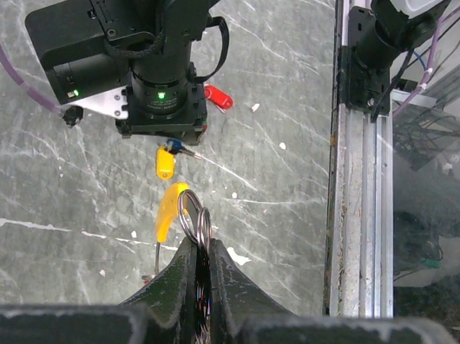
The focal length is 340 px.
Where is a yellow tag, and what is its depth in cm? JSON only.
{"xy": [166, 159], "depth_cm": 45.9}
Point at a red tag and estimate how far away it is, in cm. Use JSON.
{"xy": [218, 97], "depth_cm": 49.5}
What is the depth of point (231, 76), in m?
0.514
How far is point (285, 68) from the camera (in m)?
0.533
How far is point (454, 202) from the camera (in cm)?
51.2
